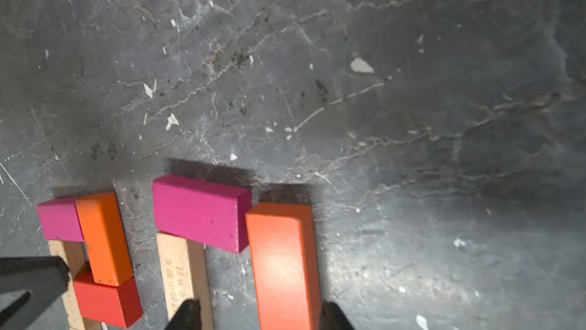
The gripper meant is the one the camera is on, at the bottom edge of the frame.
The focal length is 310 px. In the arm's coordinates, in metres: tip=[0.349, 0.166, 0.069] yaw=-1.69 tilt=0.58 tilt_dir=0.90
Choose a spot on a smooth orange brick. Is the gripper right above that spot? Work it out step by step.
Smooth orange brick: at (284, 274)
Where the gripper would land: (328, 232)
Error right in the picture ≈ -0.017 m
Error up in the picture ≈ -0.018 m
Picture right, in the arm's axes = (cos(yaw), sin(yaw)) = (cos(-1.69), sin(-1.69)) = (-0.119, -0.993)
Picture up, in the arm's axes = (-sin(yaw), cos(yaw)) = (0.993, -0.119)
Move = error right × picture right + error up × picture up = -0.017 × (-0.119, -0.993) + (-0.018) × (0.993, -0.119) = (-0.016, 0.019) m
Goal = tip + move = (0.349, 0.166) + (-0.016, 0.019) = (0.333, 0.185) m
Distance to move = √((-0.016)² + 0.019²) = 0.025 m
Lined up (within 0.02 m)? 0.025 ≥ 0.02, so no
